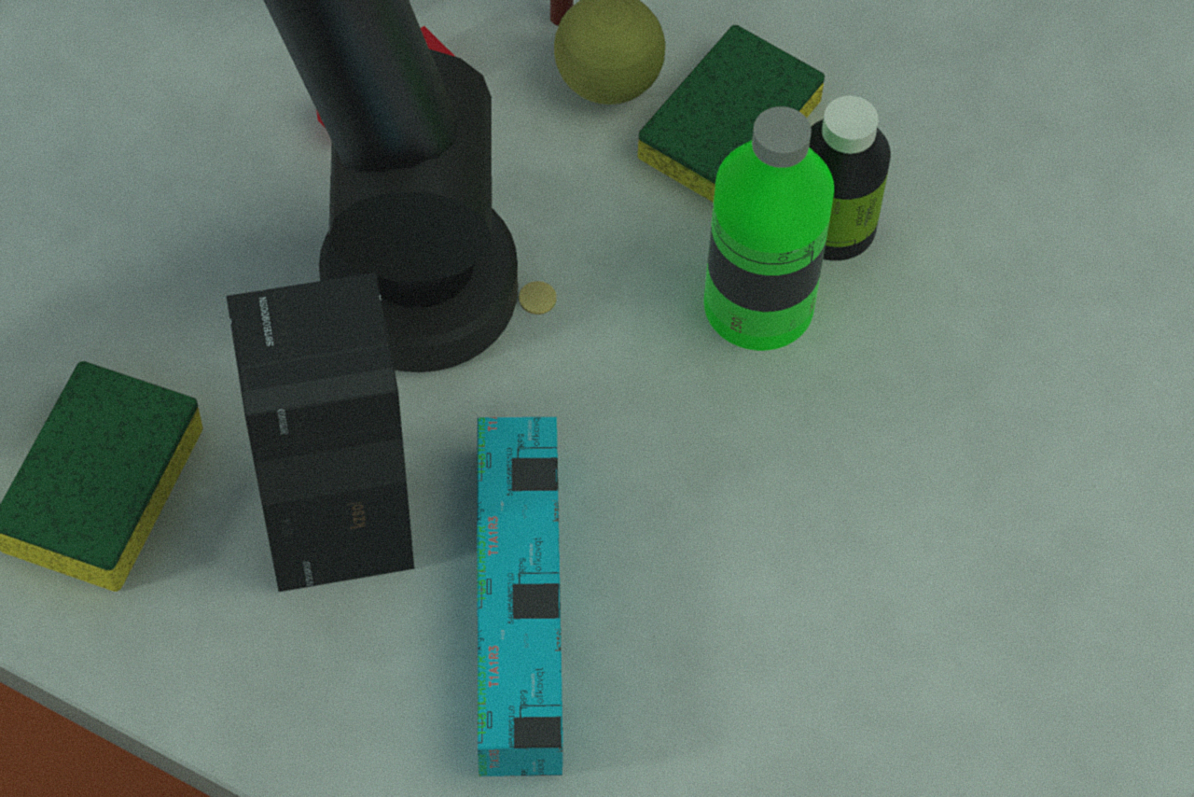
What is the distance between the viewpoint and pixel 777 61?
156.8cm

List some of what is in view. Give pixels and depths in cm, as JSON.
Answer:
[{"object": "box", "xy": [519, 598], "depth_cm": 137.0}, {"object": "bottle", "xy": [852, 174], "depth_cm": 146.0}]

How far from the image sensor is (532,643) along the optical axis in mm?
1357

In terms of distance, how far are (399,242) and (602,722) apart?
0.28 metres

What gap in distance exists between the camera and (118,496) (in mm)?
1403

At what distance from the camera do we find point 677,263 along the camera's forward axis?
1.52 meters

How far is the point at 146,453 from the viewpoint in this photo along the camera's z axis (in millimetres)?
1417

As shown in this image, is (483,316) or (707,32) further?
(707,32)

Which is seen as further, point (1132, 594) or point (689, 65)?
point (689, 65)

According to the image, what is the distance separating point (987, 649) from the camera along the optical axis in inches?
55.20

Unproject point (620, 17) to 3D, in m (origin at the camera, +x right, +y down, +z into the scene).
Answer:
(0.014, -0.223, 1.532)

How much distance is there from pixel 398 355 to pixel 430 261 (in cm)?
8.4

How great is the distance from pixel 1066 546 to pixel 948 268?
7.44 inches

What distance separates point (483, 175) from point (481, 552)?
0.650 feet

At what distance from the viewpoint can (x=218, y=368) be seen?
1482mm

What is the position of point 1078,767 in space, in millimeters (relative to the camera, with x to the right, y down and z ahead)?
(252, 193, 1368)

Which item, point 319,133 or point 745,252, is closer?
point 745,252

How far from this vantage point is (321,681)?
54.52 inches
